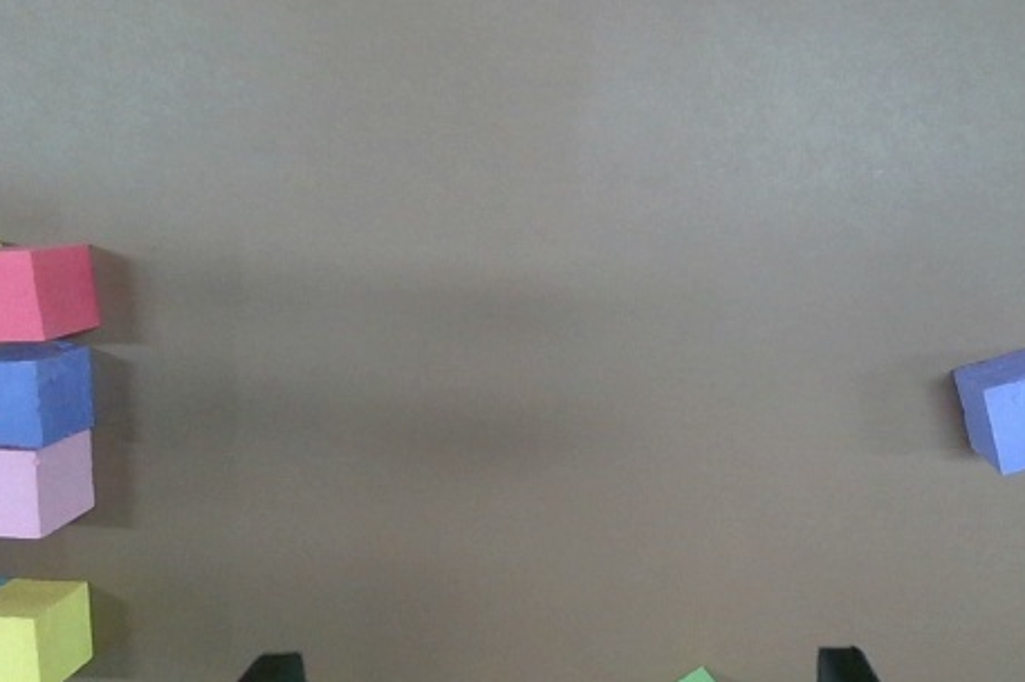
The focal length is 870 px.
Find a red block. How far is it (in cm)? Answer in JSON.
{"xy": [16, 295], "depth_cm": 56.1}
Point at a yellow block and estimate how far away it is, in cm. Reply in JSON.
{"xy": [21, 642], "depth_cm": 61.6}
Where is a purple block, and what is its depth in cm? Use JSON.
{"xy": [12, 492], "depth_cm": 58.9}
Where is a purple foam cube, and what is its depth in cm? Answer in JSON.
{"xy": [1023, 407], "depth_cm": 54.7}
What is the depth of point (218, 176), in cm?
60.2
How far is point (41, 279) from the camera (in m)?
0.566
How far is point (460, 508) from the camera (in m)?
0.640
